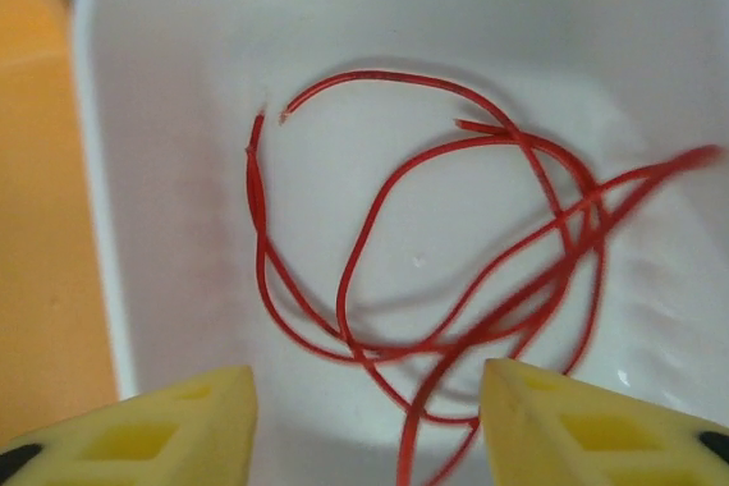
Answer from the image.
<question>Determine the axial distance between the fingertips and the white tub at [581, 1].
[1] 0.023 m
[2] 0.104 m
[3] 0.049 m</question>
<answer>[2]</answer>
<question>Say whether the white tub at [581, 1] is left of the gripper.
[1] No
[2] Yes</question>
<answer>[1]</answer>
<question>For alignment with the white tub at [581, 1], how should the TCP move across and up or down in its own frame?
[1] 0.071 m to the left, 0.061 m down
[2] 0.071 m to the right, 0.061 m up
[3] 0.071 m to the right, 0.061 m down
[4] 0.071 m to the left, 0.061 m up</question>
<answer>[2]</answer>
